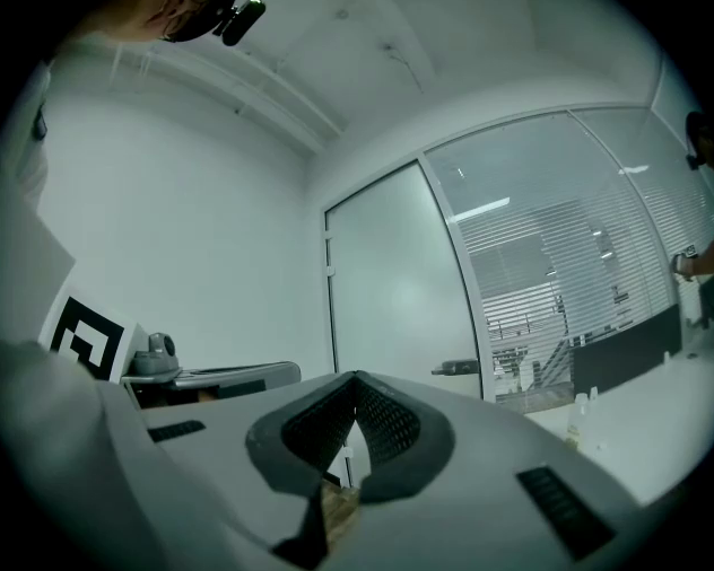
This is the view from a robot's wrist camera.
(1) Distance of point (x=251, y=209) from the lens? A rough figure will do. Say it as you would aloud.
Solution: one hundred seventeen centimetres
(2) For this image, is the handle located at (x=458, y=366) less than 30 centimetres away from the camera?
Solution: no
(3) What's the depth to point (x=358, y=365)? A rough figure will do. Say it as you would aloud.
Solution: one hundred one centimetres
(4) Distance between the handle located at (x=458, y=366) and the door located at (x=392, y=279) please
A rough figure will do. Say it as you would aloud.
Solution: fifty-eight centimetres
